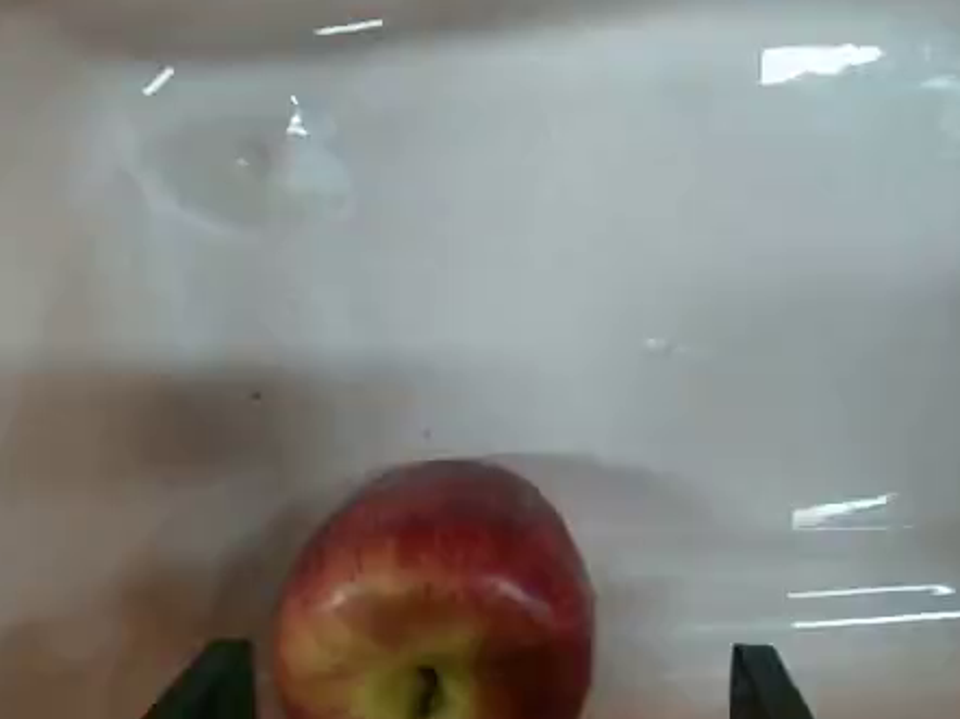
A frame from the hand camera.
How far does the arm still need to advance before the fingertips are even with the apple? The along-axis distance from the fingertips to the apple works out to 0.017 metres.
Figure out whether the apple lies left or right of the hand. The apple is positioned to the gripper's left.
